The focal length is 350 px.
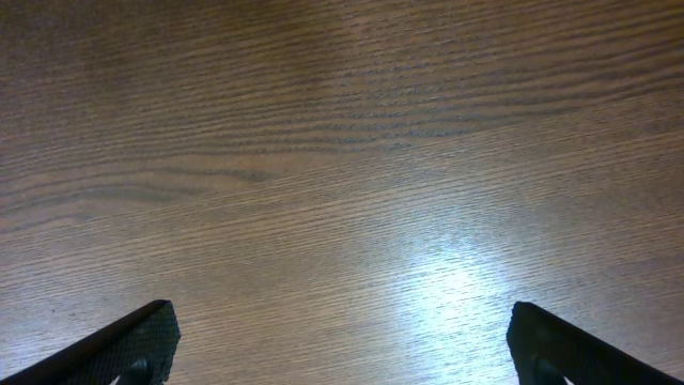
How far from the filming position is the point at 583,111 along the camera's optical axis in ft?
0.599

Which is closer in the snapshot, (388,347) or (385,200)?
(385,200)

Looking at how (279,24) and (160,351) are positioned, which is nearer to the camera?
(160,351)

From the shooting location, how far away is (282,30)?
6.45 inches

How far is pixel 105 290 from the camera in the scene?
0.640 ft

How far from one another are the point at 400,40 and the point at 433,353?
185 millimetres

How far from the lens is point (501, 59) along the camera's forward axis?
17.3 centimetres

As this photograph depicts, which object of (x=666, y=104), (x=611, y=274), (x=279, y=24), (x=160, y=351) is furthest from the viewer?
(x=611, y=274)

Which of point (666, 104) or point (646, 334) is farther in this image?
point (646, 334)

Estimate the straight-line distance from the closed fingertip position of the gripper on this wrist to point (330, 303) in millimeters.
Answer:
114

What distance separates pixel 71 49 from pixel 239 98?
0.080 m

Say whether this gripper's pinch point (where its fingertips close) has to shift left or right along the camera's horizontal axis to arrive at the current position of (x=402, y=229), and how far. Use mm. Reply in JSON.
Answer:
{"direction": "right", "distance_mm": 36}

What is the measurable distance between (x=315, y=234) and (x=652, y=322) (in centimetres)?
22.4

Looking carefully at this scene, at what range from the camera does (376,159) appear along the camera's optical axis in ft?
0.600

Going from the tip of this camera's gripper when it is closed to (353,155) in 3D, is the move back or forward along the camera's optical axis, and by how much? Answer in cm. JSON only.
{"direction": "forward", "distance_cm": 8.7}

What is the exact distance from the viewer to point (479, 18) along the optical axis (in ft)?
0.549

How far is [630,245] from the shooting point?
0.205 metres

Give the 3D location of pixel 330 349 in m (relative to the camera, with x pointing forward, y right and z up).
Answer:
(0.213, -0.005, -0.097)

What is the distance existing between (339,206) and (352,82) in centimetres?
6.5

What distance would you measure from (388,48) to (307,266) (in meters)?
0.123

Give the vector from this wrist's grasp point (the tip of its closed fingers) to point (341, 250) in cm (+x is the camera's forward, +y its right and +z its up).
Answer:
(10.1, 0.2, 0.1)

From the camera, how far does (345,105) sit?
0.175 metres

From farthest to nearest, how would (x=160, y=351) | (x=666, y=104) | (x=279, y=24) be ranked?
(x=666, y=104)
(x=279, y=24)
(x=160, y=351)

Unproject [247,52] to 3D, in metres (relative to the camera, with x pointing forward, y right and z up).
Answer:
(0.166, -0.044, 0.066)

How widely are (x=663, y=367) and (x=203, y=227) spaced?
12.15 inches

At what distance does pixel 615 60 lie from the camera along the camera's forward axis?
17.6 centimetres

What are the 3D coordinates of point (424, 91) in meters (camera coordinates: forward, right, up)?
(0.175, 0.043, 0.050)
